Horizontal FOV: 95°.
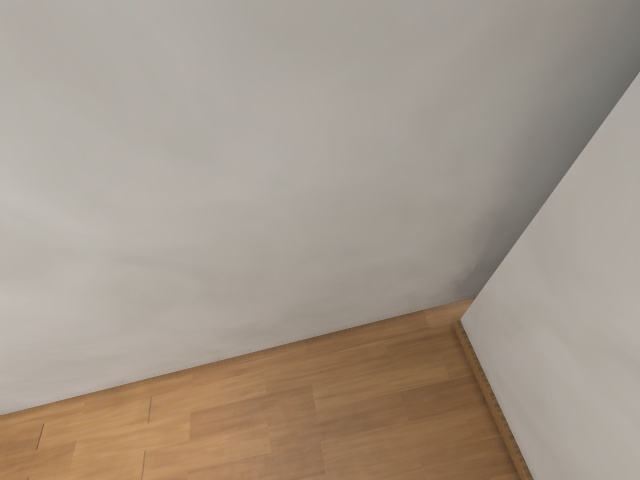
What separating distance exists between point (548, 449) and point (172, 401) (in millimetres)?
1771

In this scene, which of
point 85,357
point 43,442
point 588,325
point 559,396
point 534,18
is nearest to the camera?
point 534,18

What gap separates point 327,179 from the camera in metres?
0.660

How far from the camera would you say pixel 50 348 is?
114.2cm

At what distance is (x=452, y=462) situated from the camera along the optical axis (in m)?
1.299

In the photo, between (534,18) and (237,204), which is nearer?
(534,18)

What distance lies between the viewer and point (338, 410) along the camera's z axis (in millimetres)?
1489

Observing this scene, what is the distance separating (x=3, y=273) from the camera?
0.719m

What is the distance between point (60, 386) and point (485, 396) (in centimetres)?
219.5

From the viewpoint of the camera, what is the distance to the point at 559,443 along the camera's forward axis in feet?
2.965

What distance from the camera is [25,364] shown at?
122.9cm

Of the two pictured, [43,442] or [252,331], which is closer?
[252,331]

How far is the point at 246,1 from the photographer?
0.371 m

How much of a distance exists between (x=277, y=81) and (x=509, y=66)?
0.408 metres

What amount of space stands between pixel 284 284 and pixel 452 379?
1.035 m

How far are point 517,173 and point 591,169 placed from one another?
0.761ft

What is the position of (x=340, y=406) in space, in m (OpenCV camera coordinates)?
(0.105, 0.853, 1.496)

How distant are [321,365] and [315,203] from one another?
119.0cm

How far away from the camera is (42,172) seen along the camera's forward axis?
1.687ft

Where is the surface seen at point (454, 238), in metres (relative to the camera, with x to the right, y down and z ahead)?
(0.466, -0.005, 1.013)

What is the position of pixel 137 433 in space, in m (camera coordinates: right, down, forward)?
(-1.015, 1.076, 1.625)

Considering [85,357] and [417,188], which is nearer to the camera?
[417,188]

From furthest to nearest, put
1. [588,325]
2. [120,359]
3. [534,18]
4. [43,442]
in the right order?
[43,442] → [120,359] → [588,325] → [534,18]
